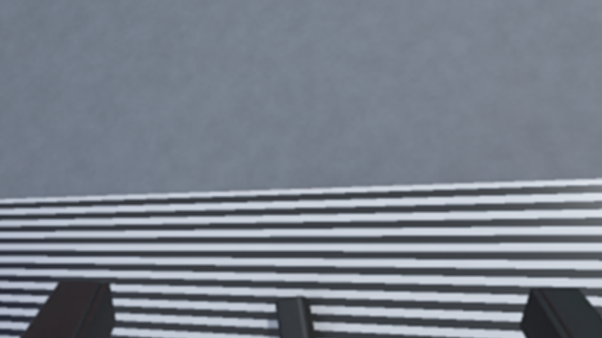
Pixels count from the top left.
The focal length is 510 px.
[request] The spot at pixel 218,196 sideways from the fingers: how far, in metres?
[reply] Close to 0.07 m to the left.
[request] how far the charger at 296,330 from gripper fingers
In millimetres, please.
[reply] 279 mm.
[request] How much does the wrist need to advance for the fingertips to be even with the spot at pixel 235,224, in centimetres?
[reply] 28 cm more.
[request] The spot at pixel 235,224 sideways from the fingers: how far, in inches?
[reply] Best guess: 2 in to the left.
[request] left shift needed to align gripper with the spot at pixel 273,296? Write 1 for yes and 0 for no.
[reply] 1
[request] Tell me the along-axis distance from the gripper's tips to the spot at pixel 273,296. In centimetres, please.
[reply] Looks like 23 cm.
